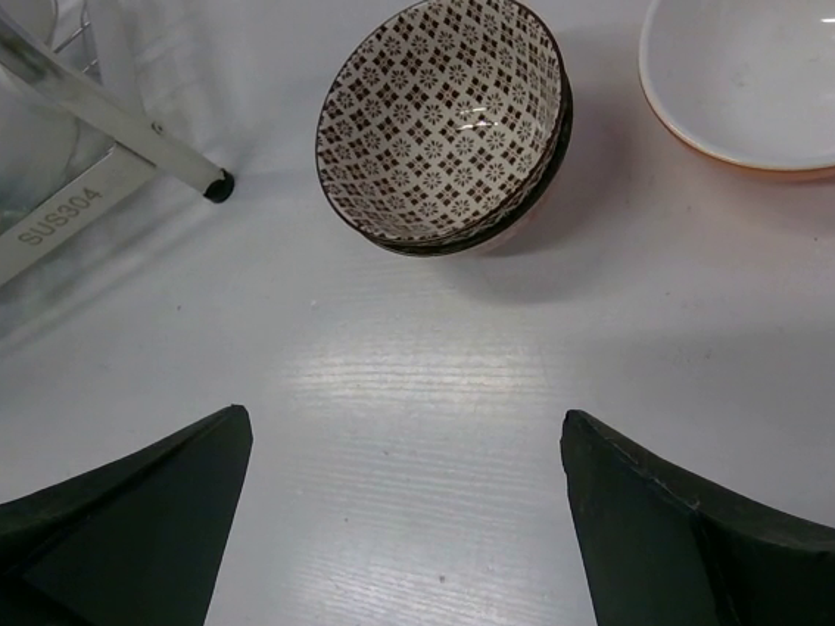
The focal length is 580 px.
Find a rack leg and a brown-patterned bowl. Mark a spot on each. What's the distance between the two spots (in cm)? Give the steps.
Rack leg: at (173, 152), depth ≈ 34.9 cm
Brown-patterned bowl: at (441, 124), depth ≈ 29.9 cm
Difference in the image plane ≈ 16.1 cm
Depth difference = 34.9 - 29.9 = 5.0 cm
Straight-line distance = sqrt(difference in the image plane^2 + depth difference^2) = sqrt(16.1^2 + 5.0^2) = 16.9 cm
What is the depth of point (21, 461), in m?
0.423
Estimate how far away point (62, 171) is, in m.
0.374
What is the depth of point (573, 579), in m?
0.259
